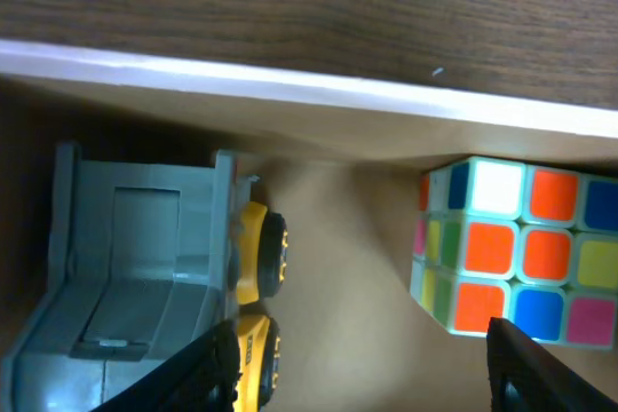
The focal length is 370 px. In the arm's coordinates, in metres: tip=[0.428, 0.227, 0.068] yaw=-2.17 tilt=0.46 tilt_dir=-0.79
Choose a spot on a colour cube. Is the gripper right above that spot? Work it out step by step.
Colour cube: pixel (522, 232)
Spot straight below the gripper: (337, 285)
Gap right in the picture ≈ 0.055 m
Gap up in the picture ≈ 0.028 m
Picture right, in the arm's axes = (cos(yaw), sin(yaw)) = (cos(-2.17), sin(-2.17)) = (-0.564, -0.826)
Picture up, in the arm's axes = (-sin(yaw), cos(yaw)) = (0.826, -0.564)
Move = gap right · picture right + gap up · picture up = 0.055 · (-0.564, -0.826) + 0.028 · (0.826, -0.564) = (-0.008, -0.061) m
Target = tip + move = (0.428, 0.227) + (-0.008, -0.061) = (0.420, 0.166) m
Length of the move = √((-0.008)² + (-0.061)²) = 0.062 m
Lined up (within 0.02 m)? 0.062 ≥ 0.02, so no
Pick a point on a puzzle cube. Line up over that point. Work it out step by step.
Puzzle cube: pixel (591, 321)
Spot straight below the gripper: (337, 285)
Gap right in the picture ≈ 0.078 m
Gap up in the picture ≈ -0.001 m
Picture right, in the arm's axes = (cos(yaw), sin(yaw)) = (cos(-2.17), sin(-2.17)) = (-0.564, -0.826)
Picture up, in the arm's axes = (-sin(yaw), cos(yaw)) = (0.826, -0.564)
Move = gap right · picture right + gap up · picture up = 0.078 · (-0.564, -0.826) + (-0.001) · (0.826, -0.564) = (-0.045, -0.064) m
Target = tip + move = (0.428, 0.227) + (-0.045, -0.064) = (0.383, 0.163) m
Length of the move = √((-0.045)² + (-0.064)²) = 0.078 m
Lined up before moving (within 0.02 m)? 0.078 ≥ 0.02, so no
